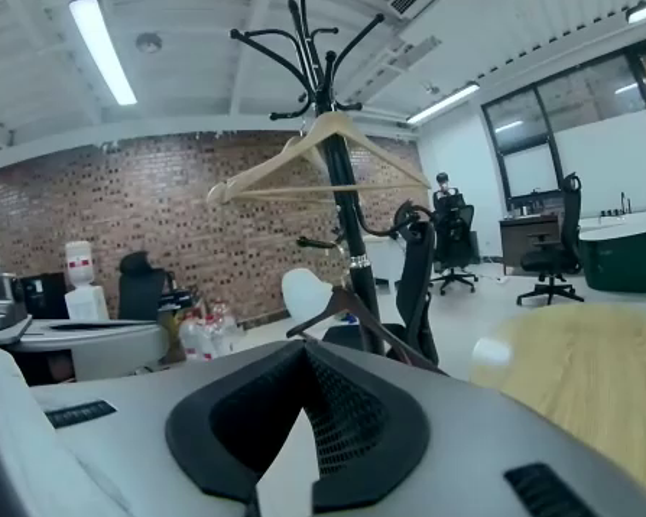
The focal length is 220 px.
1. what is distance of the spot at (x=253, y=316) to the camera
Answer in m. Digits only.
2.8
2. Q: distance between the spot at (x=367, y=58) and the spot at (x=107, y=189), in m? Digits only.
3.6
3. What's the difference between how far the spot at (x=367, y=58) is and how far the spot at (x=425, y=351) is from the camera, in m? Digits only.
1.0
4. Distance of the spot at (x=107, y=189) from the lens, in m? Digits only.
1.8
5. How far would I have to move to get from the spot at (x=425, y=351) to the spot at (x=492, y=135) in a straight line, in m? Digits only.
4.6
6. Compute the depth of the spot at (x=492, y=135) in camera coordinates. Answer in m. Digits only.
3.4
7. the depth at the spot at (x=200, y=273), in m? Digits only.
2.5
